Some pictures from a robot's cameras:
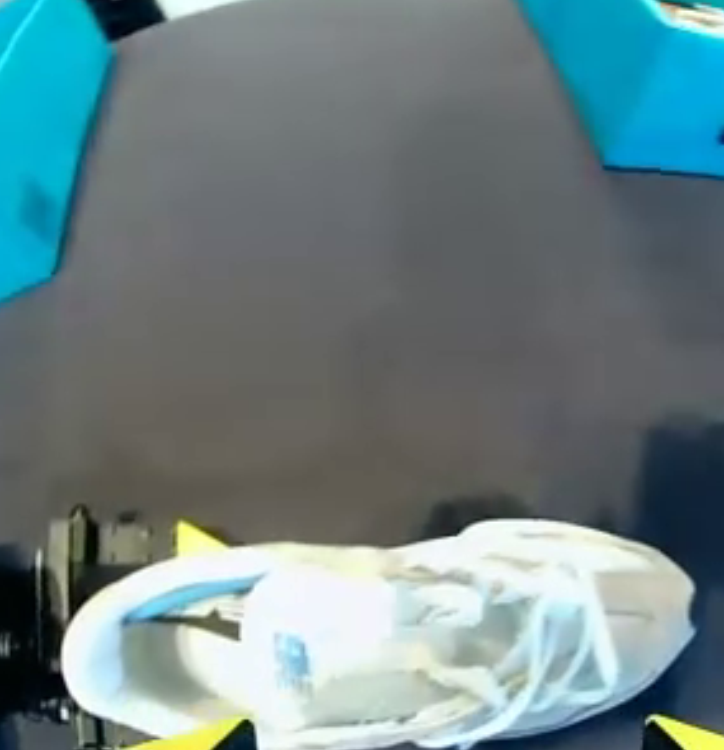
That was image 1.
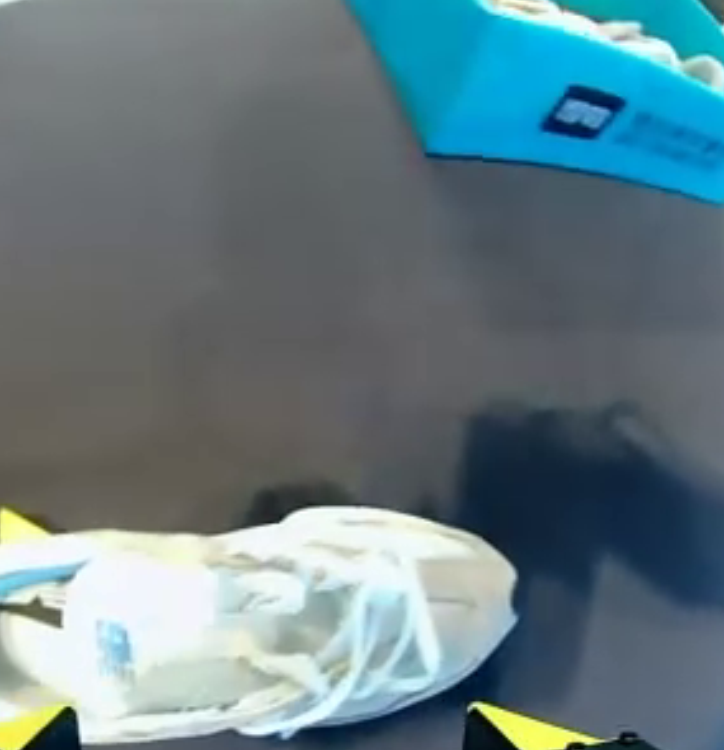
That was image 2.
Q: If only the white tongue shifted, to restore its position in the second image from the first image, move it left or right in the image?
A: Left
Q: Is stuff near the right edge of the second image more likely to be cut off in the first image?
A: Yes
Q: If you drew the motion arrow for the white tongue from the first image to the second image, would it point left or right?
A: Left
